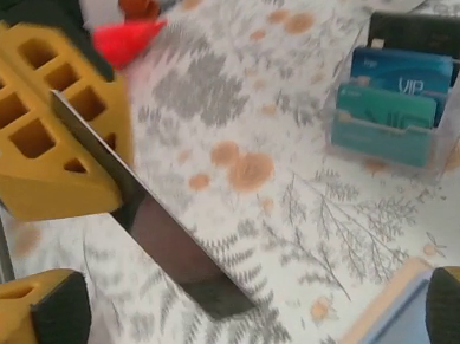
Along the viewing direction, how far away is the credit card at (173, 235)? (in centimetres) The range from the camera to the credit card at (173, 235) is 14.3 cm.
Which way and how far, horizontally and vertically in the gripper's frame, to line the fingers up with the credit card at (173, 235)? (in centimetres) In gripper coordinates, pointing the fingers straight at the credit card at (173, 235) calls for a shift of 2.6 cm left and 2.3 cm down.
